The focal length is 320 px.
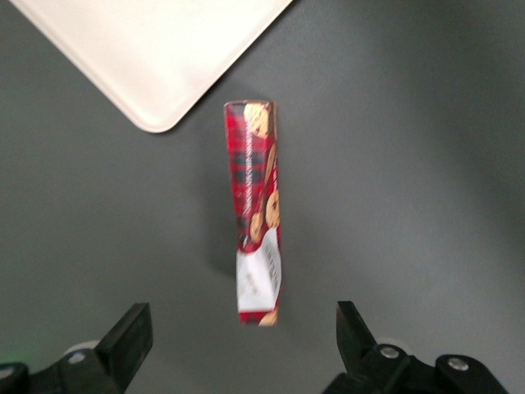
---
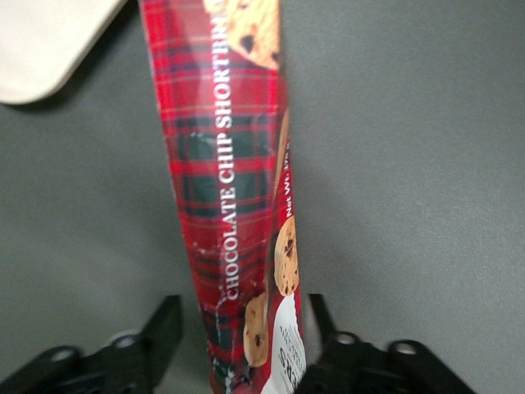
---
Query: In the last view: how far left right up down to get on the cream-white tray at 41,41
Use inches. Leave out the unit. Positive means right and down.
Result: (-4.2, -5.3)
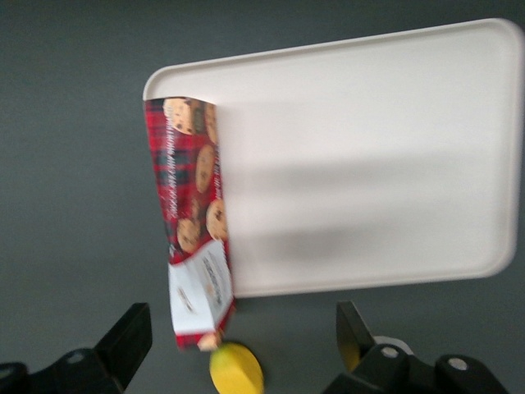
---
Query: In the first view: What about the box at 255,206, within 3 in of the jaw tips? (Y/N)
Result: N
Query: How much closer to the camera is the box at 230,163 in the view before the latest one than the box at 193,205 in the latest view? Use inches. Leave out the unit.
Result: 8.2
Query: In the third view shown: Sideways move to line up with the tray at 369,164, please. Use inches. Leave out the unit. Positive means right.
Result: +5.0
